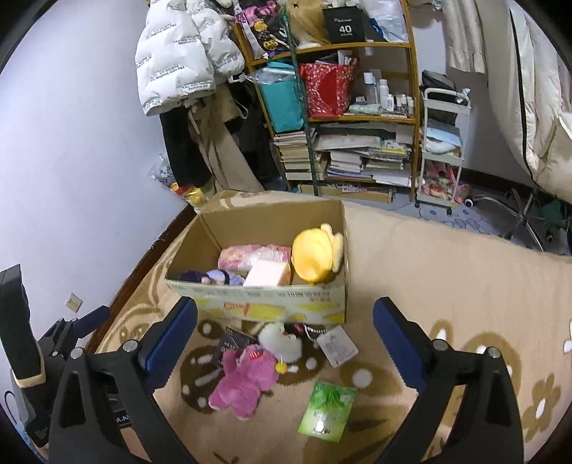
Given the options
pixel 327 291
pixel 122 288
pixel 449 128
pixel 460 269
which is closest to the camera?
pixel 327 291

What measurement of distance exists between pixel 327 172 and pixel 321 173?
1.66 inches

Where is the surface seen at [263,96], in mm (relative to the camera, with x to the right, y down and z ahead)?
(-95, -613, 820)

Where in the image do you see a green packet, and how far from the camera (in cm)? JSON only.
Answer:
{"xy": [329, 410], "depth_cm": 19.5}

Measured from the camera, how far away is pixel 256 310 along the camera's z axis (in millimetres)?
285

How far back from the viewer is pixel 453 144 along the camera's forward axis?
65.0 centimetres

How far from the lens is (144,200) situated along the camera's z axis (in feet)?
3.45

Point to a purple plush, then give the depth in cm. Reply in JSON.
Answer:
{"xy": [218, 276], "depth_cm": 31.1}

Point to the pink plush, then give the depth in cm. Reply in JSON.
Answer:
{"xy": [243, 381], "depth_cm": 22.8}

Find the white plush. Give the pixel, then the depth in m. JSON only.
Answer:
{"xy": [281, 339], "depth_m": 0.260}

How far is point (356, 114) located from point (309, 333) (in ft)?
2.84

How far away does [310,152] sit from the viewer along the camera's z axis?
0.90 metres

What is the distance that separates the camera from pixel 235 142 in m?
1.07

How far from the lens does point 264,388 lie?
24.3 cm

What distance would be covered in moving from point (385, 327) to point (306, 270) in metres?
0.23

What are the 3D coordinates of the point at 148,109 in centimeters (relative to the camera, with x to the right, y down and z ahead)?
(-49.8, -46.6, 58.7)

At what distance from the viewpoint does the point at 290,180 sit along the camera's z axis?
119.0 cm

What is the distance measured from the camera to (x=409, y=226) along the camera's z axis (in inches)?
15.16

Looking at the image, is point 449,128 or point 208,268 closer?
point 208,268

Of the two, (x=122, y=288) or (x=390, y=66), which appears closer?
(x=390, y=66)

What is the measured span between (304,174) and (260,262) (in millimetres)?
854
